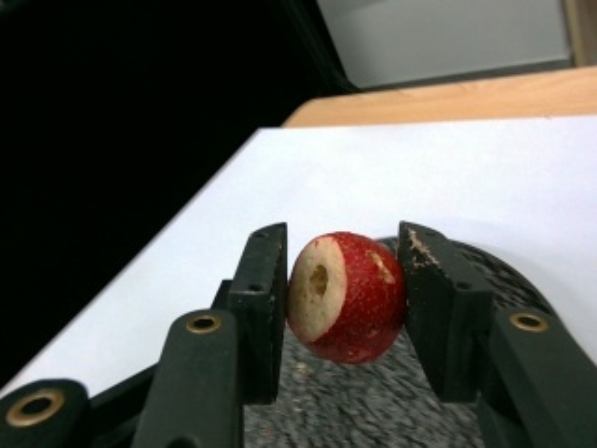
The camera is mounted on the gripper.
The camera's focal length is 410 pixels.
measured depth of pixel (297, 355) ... 26.2cm
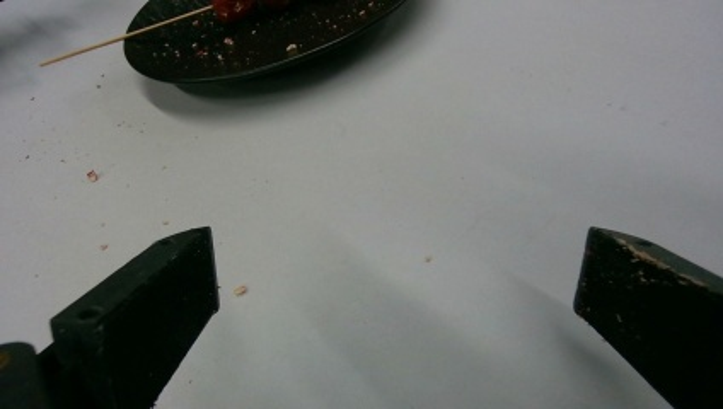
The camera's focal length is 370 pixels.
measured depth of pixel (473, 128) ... 16.0cm
